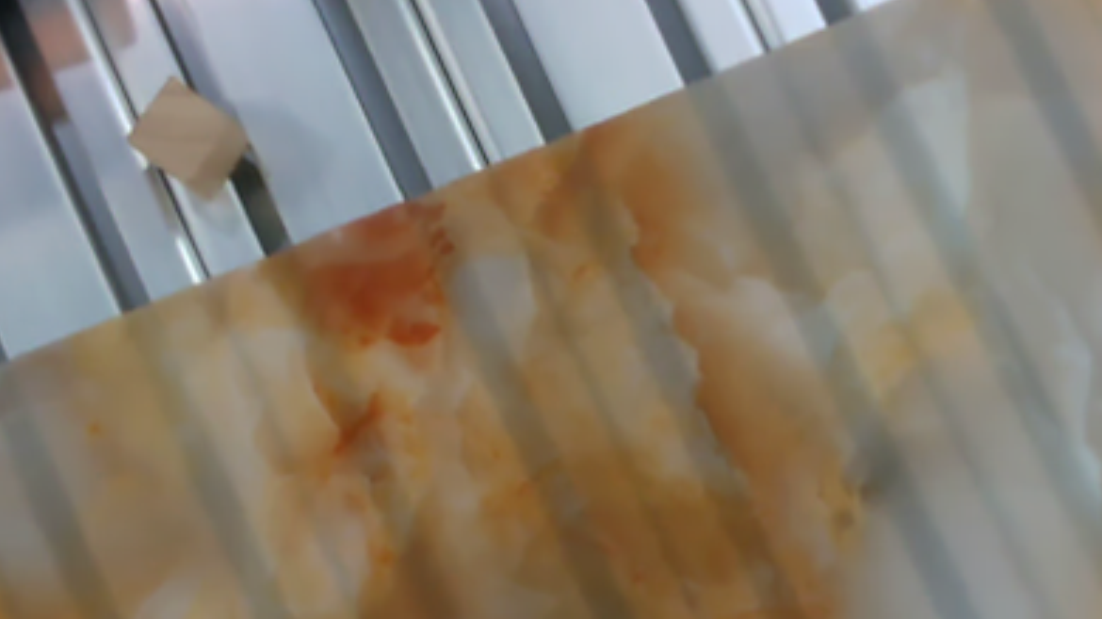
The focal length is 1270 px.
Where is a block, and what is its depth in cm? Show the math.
Pixel: (187, 137)
Opposite edges: (148, 110), (234, 169)
Size in pixels = √((234 − 148)² + (169 − 110)²) = 104 px
Actual size ≈ 2.5 cm
Distance from the camera = focal length × actual size / size in pixels = 1270 × 2.5 / 104 = 30.5 cm
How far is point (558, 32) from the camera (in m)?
0.338
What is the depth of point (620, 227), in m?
0.333
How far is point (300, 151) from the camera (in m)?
0.338
